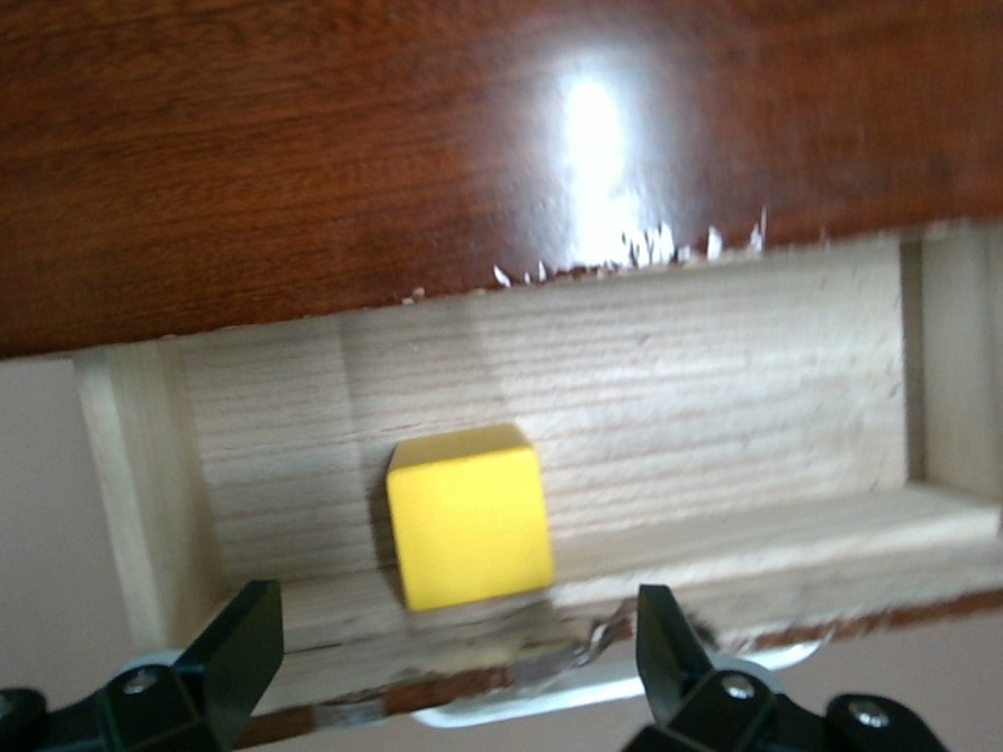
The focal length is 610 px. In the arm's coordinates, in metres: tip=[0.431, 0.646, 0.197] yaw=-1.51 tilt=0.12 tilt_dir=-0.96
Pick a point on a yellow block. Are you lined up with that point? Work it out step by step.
Yellow block: pixel (467, 508)
Going straight down, the gripper lands at: (460, 553)
Gap right in the picture ≈ 0.003 m
Gap up in the picture ≈ 0.016 m
Picture right, in the arm's axes = (cos(yaw), sin(yaw)) = (cos(-1.51), sin(-1.51)) = (0.061, -0.998)
Picture up, in the arm's axes = (-sin(yaw), cos(yaw)) = (0.998, 0.061)
Move = gap right × picture right + gap up × picture up = 0.003 × (0.061, -0.998) + 0.016 × (0.998, 0.061) = (0.016, -0.002) m
Target = tip + move = (0.431, 0.646) + (0.016, -0.002) = (0.447, 0.644) m
Length of the move = √(0.016² + (-0.002)²) = 0.016 m
Lined up (within 0.02 m)? 0.016 < 0.02, so yes
